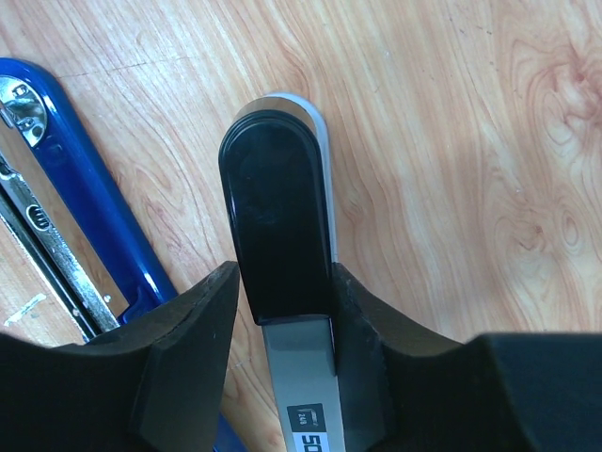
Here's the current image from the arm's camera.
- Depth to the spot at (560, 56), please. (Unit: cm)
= 14.3
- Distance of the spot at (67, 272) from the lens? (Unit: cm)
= 13.5
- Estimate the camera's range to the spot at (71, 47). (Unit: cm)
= 14.2
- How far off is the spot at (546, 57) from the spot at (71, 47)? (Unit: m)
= 0.187
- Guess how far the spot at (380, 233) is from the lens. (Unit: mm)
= 161
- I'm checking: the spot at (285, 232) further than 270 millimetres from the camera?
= No.
